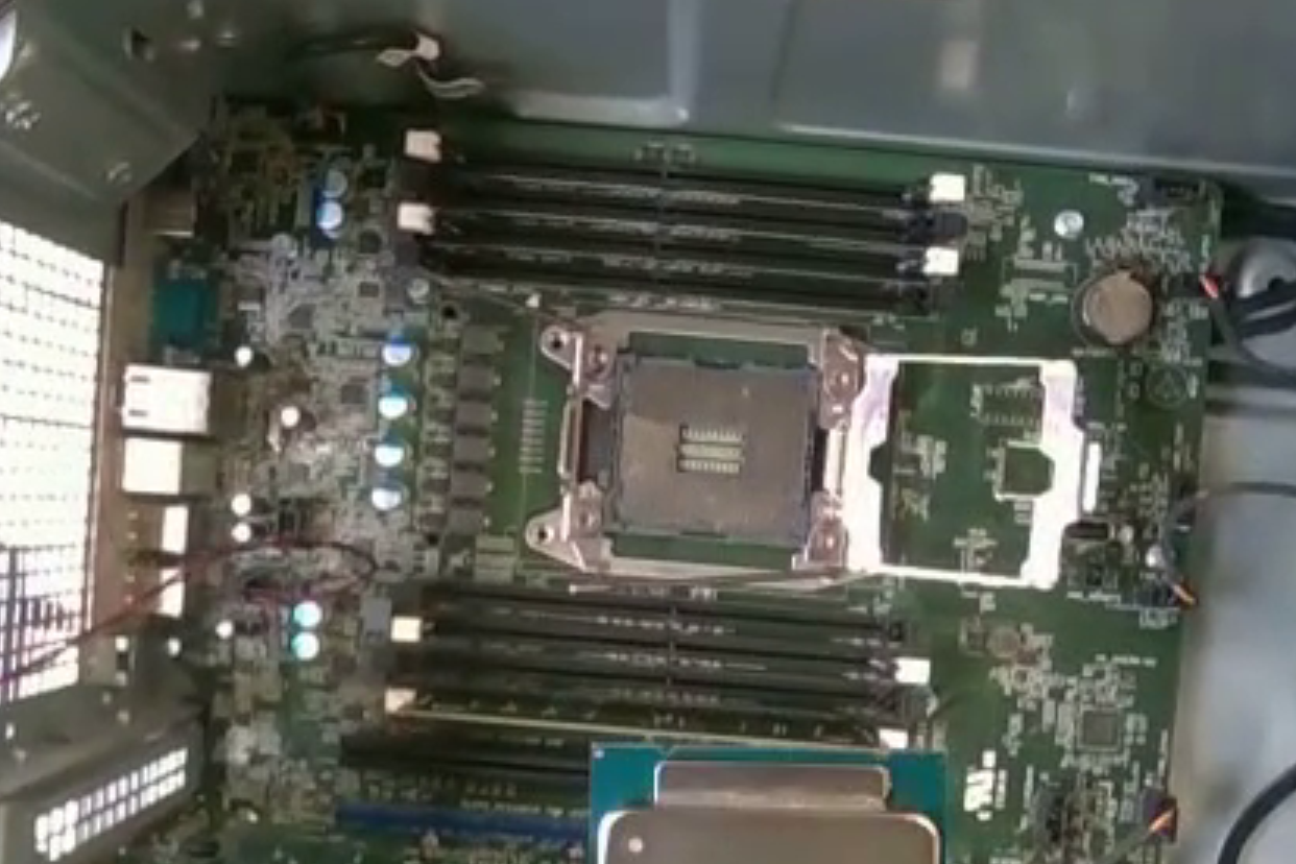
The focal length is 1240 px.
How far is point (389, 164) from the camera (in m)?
0.357
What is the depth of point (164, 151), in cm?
30.4
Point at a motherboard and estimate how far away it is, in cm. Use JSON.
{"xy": [627, 439], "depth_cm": 35.8}
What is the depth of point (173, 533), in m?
0.345
